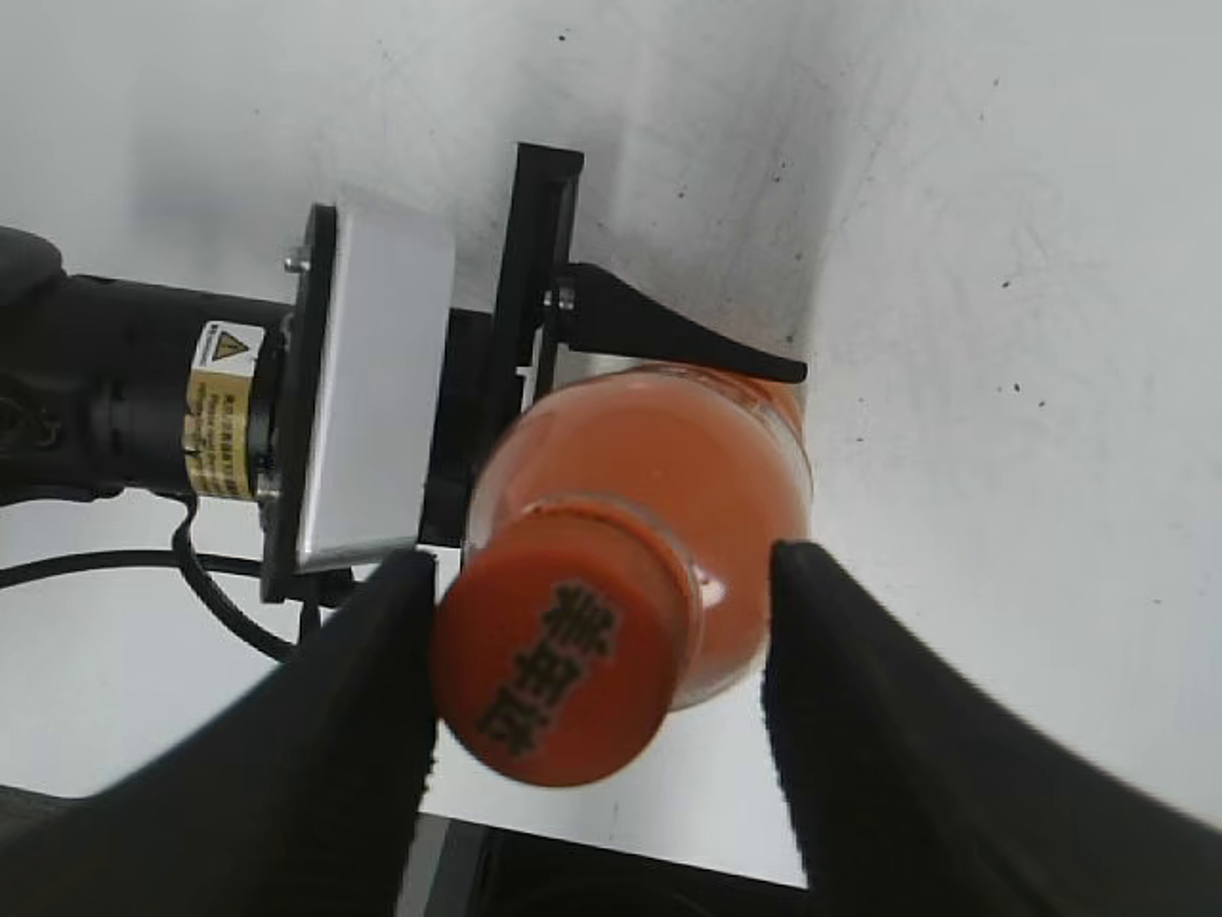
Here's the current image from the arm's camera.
What's the orange cap's width? Report lengths in millimeters. Just the number.
29
Which one is more distant from the lens: the label @ (x=226, y=352) or the bottle?
label
